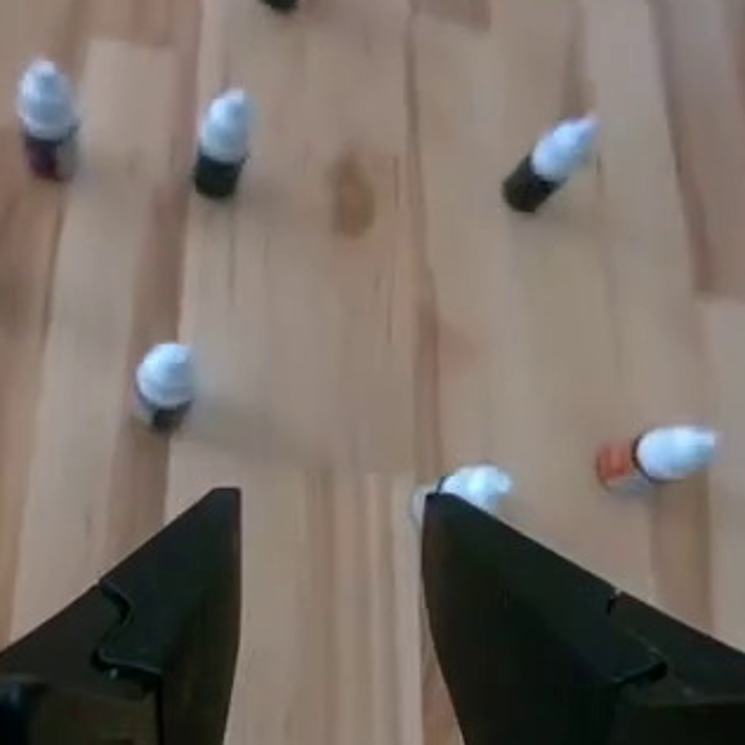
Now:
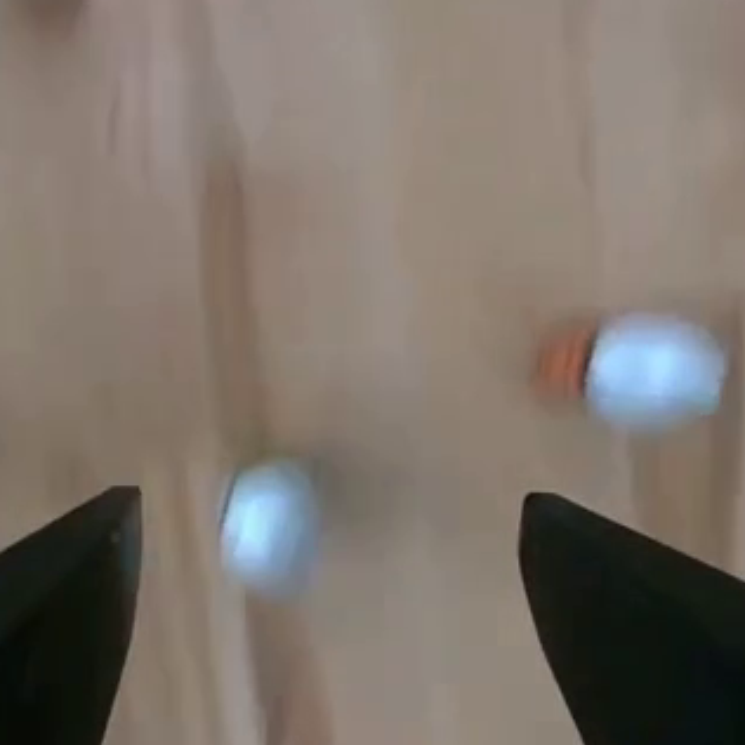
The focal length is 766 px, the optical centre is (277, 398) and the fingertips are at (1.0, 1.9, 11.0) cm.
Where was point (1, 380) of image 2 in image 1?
[291, 409]
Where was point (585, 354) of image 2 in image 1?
[620, 455]
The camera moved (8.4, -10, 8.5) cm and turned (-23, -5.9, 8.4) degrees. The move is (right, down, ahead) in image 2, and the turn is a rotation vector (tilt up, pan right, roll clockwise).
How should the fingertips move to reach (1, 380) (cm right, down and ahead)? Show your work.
Same point in image 1: (291, 409)
Lens distortion: small
Without the rotation = (291, 409) rotated by (23, 5.9, -8.4) degrees = (353, 77)
Parallax in x = 353 − 1 = 352 px
Pixels from centre = 353 − 277 = 76 px
Depth = (focal length × move right − pixels from centre × move ahead) ÷ parallax = (766 × 8.4 − 76 × 8.5) ÷ 352 = (6434.4 − 646) ÷ 352 = 5788.4 ÷ 352 = 16.4 cm
Right of the camera = (x − centre x) × depth ÷ focal length = (1 − 277) × 16.4 ÷ 766 = -5.9 cm
Down from the camera = (y − centre y) × depth ÷ focal length = (380 − 398) × 16.4 ÷ 766 = -0.4 cm
Offset = (right, down, depth) − fingertips = (-5.9, -0.4, 16.4) − (1.0, 1.9, 11.0) = (-6.9, -2.3, 5.4) cm
Between the fingers? no
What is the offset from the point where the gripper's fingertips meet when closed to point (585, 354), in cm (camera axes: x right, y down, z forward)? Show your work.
Same point in image 1: (620, 455)
Lens distortion: small
Without the rotation = (620, 455) rotated by (23, 5.9, -8.4) degrees = (729, 67)
Parallax in y = 67 − 354 = -287 px
Pixels from centre = 67 − 398 = -331 px
Depth = (focal length × move down − pixels from centre × move ahead) ÷ parallax = (766 × (-10) − (-331) × 8.5) ÷ (-287) = (-7660 − (-2813.5)) ÷ (-287) = -4846.5 ÷ (-287) = 16.9 cm
Right of the camera = (x − centre x) × depth ÷ focal length = (585 − 277) × 16.9 ÷ 766 = 6.8 cm
Down from the camera = (y − centre y) × depth ÷ focal length = (354 − 398) × 16.9 ÷ 766 = -1.0 cm
Offset = (right, down, depth) − fingertips = (6.8, -1.0, 16.9) − (1.0, 1.9, 11.0) = (5.8, -2.9, 5.9) cm
Between the fingers? no
